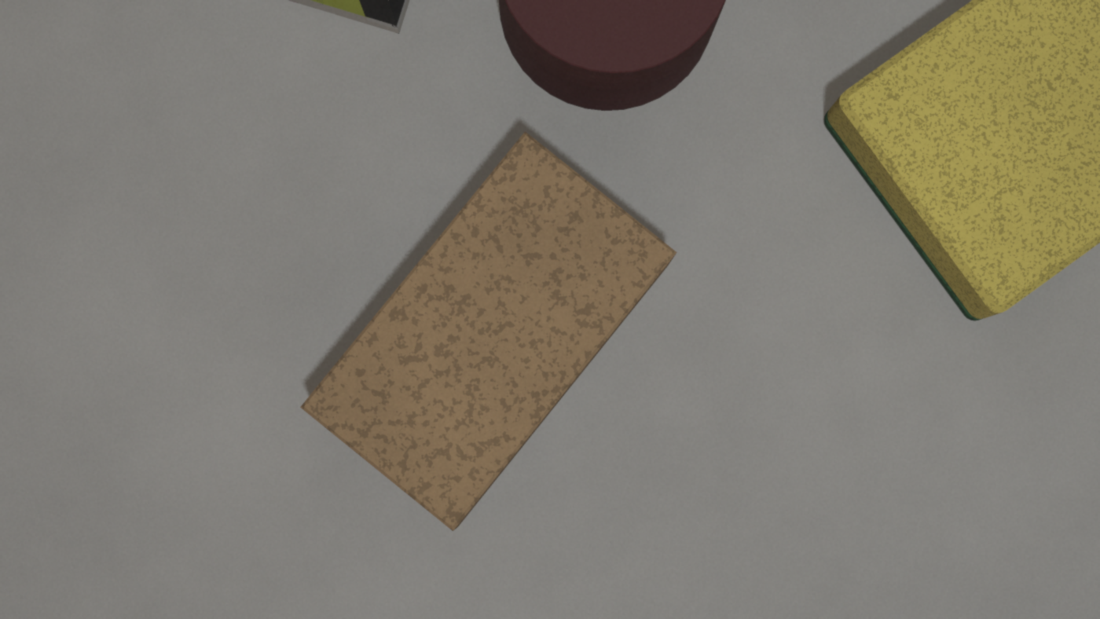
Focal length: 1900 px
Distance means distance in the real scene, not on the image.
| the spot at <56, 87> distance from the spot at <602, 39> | 6 in |
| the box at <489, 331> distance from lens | 19 in |
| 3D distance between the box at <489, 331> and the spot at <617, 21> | 3 in |
